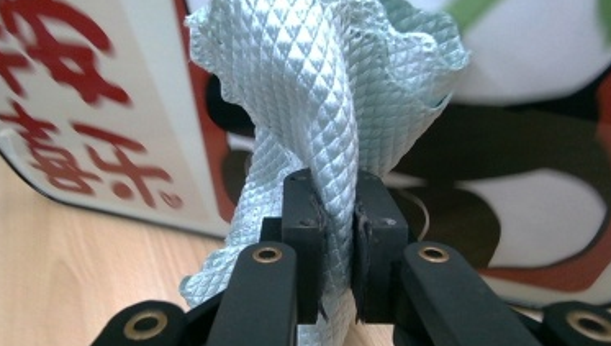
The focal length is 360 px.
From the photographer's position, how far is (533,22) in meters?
0.077

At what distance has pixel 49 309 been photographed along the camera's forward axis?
0.599 ft

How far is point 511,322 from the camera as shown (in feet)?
0.169

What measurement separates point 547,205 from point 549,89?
3.7 cm

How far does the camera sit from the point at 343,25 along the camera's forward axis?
74mm

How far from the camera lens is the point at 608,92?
0.081 metres

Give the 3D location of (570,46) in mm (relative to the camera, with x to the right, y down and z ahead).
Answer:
(57, -27, 78)

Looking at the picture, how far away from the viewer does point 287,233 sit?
7.3 cm

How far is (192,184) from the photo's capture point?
156 millimetres

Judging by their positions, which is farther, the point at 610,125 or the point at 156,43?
the point at 156,43

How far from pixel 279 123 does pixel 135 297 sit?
140 mm

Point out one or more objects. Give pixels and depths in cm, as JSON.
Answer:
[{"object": "cloth", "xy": [331, 89], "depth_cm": 7.4}]

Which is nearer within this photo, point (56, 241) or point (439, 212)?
point (439, 212)

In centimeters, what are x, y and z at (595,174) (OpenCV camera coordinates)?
(7.6, 0.0, 9.4)

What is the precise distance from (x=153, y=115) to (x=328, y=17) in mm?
89

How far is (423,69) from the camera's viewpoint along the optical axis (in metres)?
0.071

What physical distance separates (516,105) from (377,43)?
42mm

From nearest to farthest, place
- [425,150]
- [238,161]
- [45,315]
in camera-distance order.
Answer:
[425,150], [238,161], [45,315]
